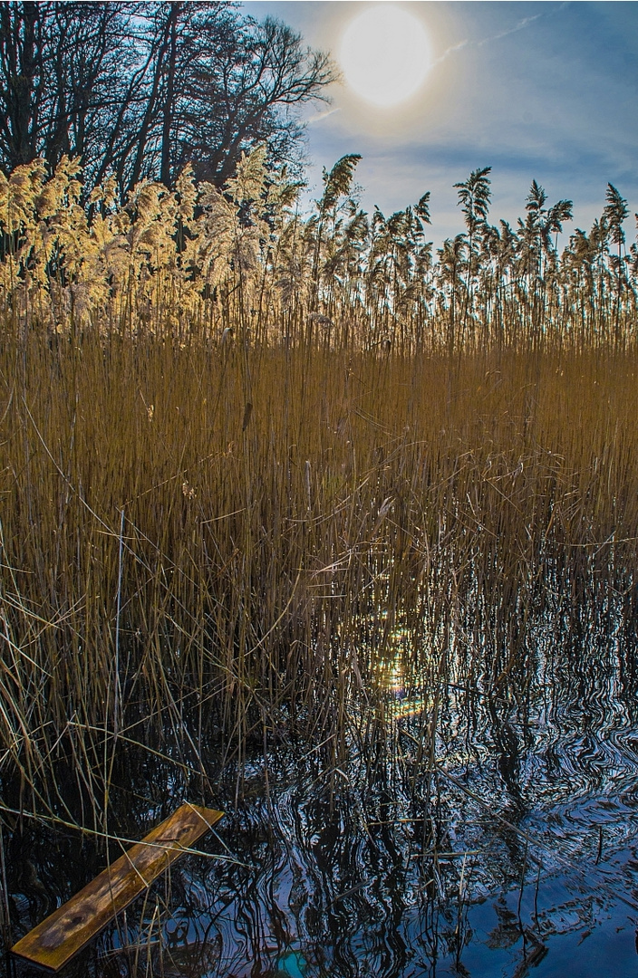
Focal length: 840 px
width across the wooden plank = 0.12 metres
